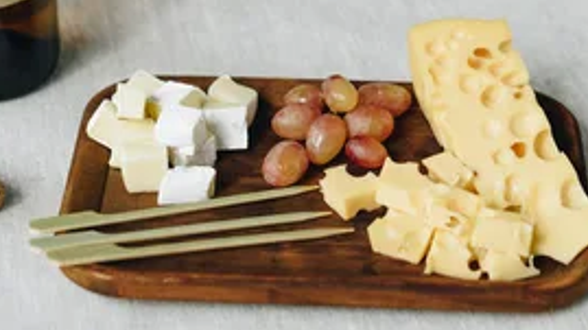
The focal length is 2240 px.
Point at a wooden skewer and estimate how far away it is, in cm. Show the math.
Location: (182, 245)
Edges: (51, 258), (353, 230)
Apparent size = sqrt((353 - 51)**2 + (258 - 230)**2) = 303 px
Actual size ~ 13.4 cm
Distance = focal length * actual size / apparent size = 2240 * 13.4 / 303 = 99.1 cm
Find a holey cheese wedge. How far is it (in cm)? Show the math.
Location: (501, 130)
Edges: (429, 22), (580, 252)
Apparent size = sqrt((580 - 429)**2 + (252 - 22)**2) = 275 px
Actual size ~ 12.8 cm
Distance = focal length * actual size / apparent size = 2240 * 12.8 / 275 = 104.3 cm
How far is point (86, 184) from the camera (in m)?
1.033
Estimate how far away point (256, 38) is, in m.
1.181
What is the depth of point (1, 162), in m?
1.071
